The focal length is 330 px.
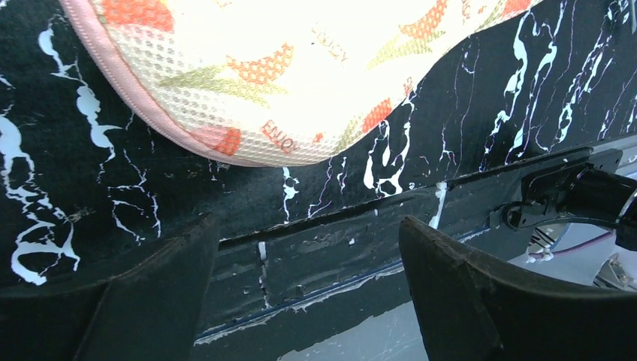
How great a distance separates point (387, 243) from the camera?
0.28 metres

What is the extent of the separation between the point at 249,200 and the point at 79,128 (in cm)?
9.5

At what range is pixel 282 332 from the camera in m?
0.26

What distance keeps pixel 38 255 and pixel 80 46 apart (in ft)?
0.34

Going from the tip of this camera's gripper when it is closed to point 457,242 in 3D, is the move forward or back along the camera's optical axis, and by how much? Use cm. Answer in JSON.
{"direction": "back", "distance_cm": 4.4}

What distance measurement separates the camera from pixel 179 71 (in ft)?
0.36

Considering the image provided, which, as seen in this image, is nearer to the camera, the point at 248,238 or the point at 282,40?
the point at 282,40

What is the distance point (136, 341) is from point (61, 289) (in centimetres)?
2.4

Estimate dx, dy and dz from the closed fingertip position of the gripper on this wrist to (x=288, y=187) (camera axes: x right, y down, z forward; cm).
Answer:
(-1.3, -1.5, 6.3)

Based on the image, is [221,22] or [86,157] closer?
[221,22]

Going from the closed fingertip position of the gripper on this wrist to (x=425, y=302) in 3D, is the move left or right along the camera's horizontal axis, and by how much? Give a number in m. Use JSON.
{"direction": "right", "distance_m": 0.043}

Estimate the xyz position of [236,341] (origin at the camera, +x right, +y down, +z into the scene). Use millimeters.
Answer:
(-57, 117, 241)

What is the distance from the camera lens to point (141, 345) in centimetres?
8.3

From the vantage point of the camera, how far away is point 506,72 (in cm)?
26.9

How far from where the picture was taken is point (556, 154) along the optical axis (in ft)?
1.18

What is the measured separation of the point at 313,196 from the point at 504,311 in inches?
6.40

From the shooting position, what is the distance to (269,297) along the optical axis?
243mm

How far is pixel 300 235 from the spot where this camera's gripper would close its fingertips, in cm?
8.8

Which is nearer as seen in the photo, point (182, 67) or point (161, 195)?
point (182, 67)

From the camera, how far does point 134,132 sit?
15.9cm

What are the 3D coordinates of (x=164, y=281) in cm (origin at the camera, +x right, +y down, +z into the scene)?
(-4.4, 2.9, 9.5)

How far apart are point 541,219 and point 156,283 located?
421mm

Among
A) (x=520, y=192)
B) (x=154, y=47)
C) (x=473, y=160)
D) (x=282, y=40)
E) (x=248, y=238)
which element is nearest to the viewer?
(x=154, y=47)

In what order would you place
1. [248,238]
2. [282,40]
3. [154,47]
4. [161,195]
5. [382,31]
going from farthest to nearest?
[248,238]
[161,195]
[382,31]
[282,40]
[154,47]

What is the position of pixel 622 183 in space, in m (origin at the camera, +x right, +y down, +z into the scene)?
(0.334, -0.001, 0.346)

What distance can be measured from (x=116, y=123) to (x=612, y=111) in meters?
0.51

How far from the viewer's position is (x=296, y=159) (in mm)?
152
